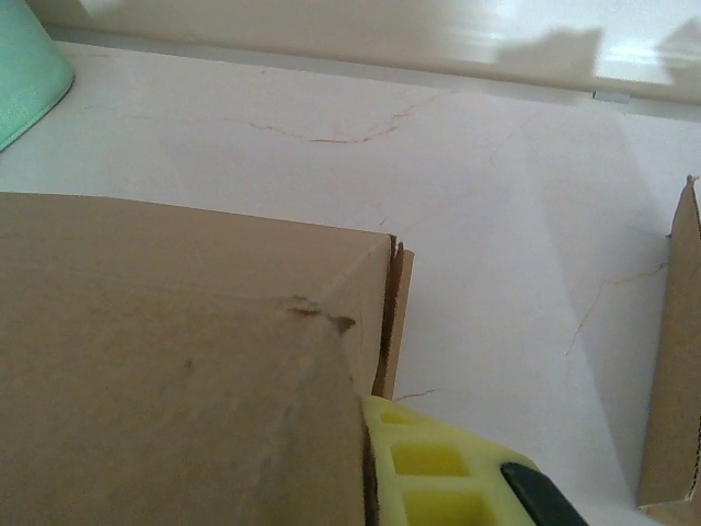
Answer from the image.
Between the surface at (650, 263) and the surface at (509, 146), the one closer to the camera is the surface at (650, 263).
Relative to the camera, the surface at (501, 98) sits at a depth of 30.2 centimetres.
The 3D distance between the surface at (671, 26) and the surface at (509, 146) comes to 13.2 centimetres.
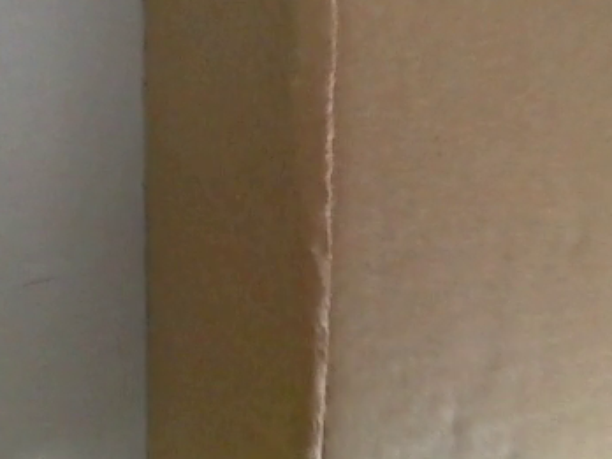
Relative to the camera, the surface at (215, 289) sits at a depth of 10.0 centimetres.
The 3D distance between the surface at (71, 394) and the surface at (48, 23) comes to 6.0 centimetres.
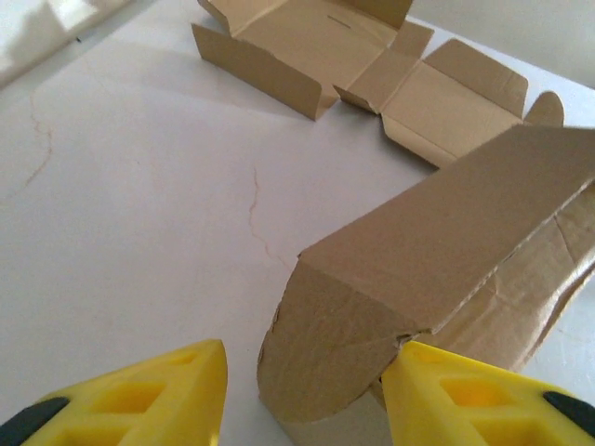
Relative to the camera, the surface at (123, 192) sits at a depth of 29.1 centimetres.
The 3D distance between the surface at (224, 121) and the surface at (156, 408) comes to 32.7 centimetres.
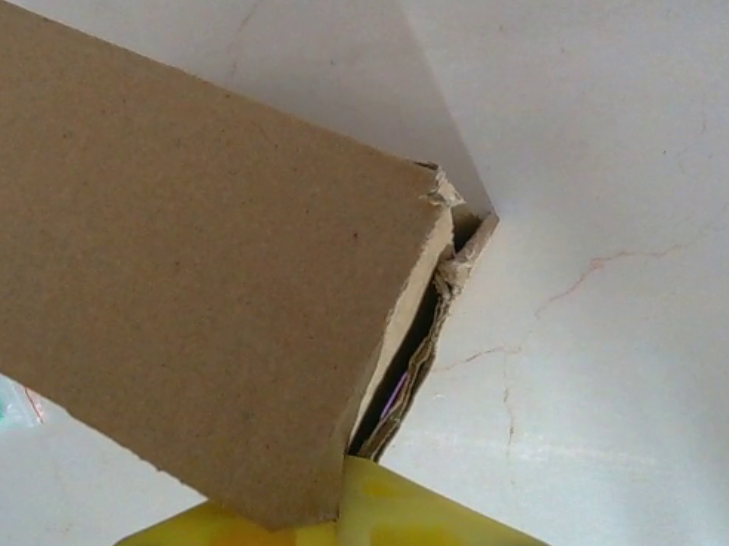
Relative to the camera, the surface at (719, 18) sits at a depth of 19.4 centimetres.
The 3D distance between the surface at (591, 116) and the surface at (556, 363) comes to 9.3 centimetres.
